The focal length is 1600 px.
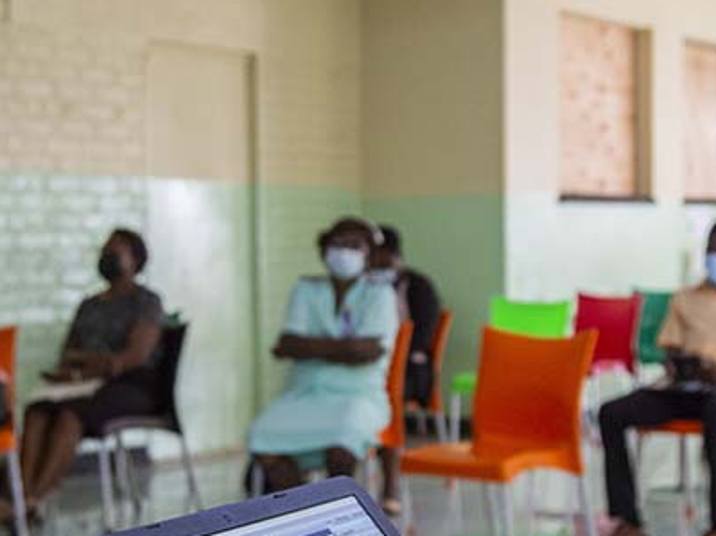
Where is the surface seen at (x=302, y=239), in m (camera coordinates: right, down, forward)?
(-0.31, -0.16, 8.93)

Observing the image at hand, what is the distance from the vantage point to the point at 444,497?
22.9 ft

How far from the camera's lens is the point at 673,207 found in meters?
10.6

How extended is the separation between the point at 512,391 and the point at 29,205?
305 centimetres

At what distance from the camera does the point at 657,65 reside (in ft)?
34.1

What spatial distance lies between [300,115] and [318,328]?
319 centimetres

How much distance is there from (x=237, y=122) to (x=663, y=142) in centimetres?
319

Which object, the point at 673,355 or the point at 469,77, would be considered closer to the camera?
the point at 673,355

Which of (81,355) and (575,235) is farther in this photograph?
(575,235)

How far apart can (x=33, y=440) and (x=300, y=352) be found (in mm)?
1179

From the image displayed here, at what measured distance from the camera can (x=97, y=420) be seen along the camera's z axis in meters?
6.09

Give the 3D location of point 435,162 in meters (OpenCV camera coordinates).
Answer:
(0.44, -0.60, 9.11)

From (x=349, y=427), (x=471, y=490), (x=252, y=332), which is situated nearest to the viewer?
(x=349, y=427)

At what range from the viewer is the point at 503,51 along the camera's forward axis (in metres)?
8.88

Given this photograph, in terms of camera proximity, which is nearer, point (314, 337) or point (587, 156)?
point (314, 337)

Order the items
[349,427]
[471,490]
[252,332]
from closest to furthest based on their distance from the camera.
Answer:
[349,427] → [471,490] → [252,332]

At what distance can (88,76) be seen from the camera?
7.66 metres

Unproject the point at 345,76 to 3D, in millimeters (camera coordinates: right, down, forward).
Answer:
(-73, -1097, 9268)

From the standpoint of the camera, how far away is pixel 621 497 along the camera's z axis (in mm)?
5862

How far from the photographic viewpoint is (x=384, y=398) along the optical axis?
585 cm

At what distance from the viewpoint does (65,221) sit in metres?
7.55

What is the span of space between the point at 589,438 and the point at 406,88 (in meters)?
2.32

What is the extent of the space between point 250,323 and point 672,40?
3.70 m
